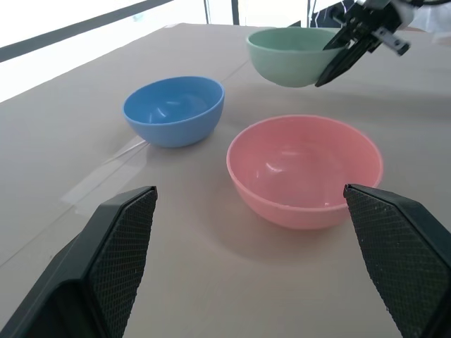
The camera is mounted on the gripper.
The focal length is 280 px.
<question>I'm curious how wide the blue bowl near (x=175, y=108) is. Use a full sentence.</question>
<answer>The span of the blue bowl near (x=175, y=108) from edge to edge is 116 mm.</answer>
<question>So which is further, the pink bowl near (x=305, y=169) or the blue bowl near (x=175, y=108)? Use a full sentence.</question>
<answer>When the pink bowl near (x=305, y=169) and the blue bowl near (x=175, y=108) are compared by camera distance, the farther is the blue bowl.</answer>
